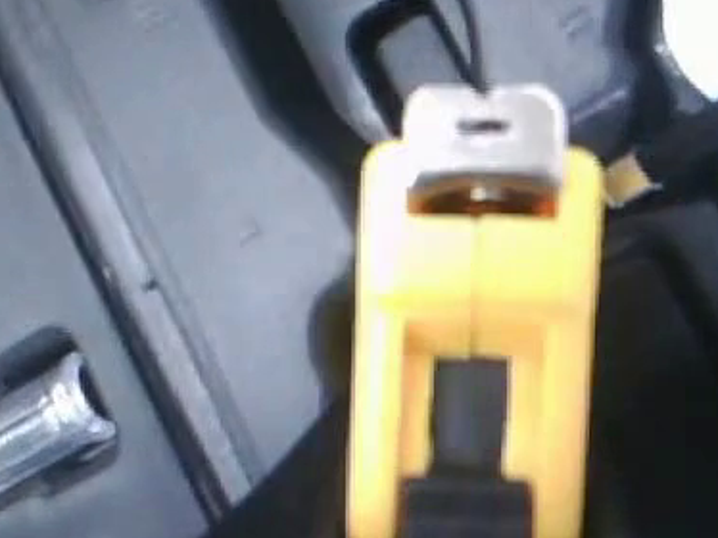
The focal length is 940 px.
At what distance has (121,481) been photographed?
148mm

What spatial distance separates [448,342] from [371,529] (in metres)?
0.018

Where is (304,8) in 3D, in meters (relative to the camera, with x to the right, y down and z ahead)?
(-0.009, -0.042, 0.152)

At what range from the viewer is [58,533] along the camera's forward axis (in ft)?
0.502

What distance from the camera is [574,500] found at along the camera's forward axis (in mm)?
85

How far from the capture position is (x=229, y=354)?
137 mm

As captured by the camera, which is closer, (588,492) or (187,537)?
(588,492)

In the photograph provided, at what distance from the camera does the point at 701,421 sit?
0.133 m

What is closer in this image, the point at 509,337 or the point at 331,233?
the point at 509,337

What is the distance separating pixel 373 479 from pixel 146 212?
0.071 m

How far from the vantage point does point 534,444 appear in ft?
0.270

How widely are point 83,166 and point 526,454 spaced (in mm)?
89

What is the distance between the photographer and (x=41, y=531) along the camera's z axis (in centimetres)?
15.4

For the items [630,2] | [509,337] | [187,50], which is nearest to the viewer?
[509,337]

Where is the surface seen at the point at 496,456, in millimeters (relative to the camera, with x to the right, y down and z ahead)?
(12, 16, 83)

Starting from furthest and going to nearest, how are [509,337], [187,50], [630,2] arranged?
[187,50] → [630,2] → [509,337]

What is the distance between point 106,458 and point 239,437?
2.4 centimetres

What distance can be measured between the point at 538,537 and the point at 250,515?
25 mm

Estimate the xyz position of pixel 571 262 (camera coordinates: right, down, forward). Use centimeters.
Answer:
(1.8, -0.1, 7.9)

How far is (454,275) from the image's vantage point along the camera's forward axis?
80 millimetres

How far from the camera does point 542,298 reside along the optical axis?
7.9 cm

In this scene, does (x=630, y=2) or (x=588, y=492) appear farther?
(x=630, y=2)

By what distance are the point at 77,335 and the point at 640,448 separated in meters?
0.086
